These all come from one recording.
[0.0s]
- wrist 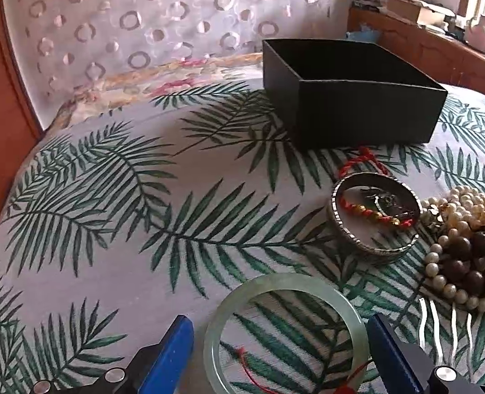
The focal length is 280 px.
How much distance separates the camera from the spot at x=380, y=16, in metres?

about 1.466 m

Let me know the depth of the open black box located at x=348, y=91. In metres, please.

about 0.167 m

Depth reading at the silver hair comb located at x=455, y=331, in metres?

about 0.098 m

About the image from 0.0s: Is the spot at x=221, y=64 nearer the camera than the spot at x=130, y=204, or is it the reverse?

the spot at x=130, y=204

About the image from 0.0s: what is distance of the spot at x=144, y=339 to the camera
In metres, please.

about 0.115 m

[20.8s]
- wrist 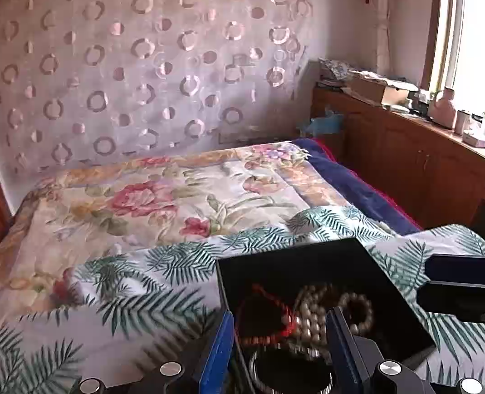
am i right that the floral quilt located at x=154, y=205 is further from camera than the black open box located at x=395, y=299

yes

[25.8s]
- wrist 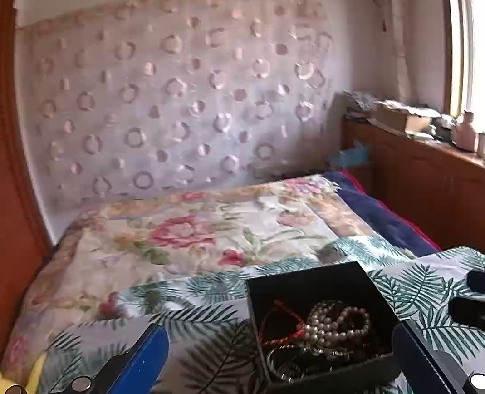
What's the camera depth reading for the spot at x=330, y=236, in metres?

about 0.948 m

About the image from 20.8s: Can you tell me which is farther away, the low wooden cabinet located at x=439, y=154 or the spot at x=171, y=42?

the spot at x=171, y=42

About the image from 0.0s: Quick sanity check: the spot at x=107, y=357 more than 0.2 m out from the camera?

no

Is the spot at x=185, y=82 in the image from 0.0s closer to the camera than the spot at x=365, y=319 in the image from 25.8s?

no

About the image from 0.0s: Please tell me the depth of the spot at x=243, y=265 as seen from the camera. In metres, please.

about 0.140 m

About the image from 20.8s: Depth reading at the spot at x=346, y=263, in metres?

about 0.234 m

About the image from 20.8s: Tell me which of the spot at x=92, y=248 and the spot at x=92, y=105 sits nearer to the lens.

the spot at x=92, y=248

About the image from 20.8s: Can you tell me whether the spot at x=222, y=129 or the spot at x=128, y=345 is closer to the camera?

the spot at x=128, y=345

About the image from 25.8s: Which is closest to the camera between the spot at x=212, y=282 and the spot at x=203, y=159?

the spot at x=212, y=282

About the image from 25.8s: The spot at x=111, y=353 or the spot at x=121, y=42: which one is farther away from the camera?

the spot at x=121, y=42

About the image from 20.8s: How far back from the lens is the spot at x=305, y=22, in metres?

about 1.789 m

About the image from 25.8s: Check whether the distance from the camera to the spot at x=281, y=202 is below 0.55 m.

no

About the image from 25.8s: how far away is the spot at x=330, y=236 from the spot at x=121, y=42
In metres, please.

about 1.825 m

